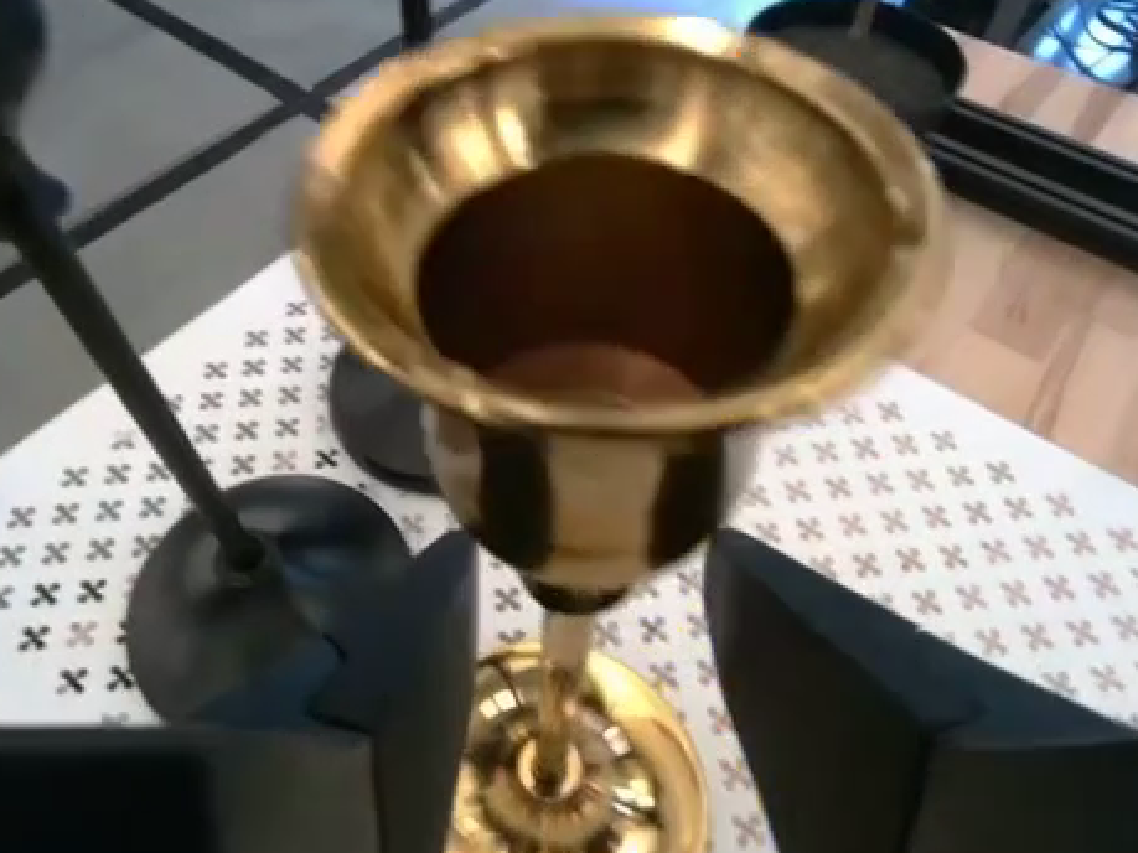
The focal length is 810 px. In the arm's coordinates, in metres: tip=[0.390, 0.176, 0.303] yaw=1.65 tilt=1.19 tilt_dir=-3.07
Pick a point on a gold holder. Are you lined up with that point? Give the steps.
Gold holder: pixel (621, 209)
Where the gripper would land if lowered vertically: (567, 832)
Error right in the picture ≈ 0.002 m
Error up in the picture ≈ 0.024 m
Picture right, in the arm's axes = (cos(yaw), sin(yaw)) = (cos(1.65), sin(1.65)) = (-0.079, 0.997)
Picture up, in the arm's axes = (-sin(yaw), cos(yaw)) = (-0.997, -0.079)
Move = error right · picture right + error up · picture up = 0.002 · (-0.079, 0.997) + 0.024 · (-0.997, -0.079) = (-0.024, 0.000) m
New position = tip + move = (0.390, 0.176) + (-0.024, 0.000) = (0.366, 0.176) m
Length of the move = √((-0.024)² + 0.000²) = 0.024 m
Lined up (within 0.02 m)? 0.024 ≥ 0.02, so no
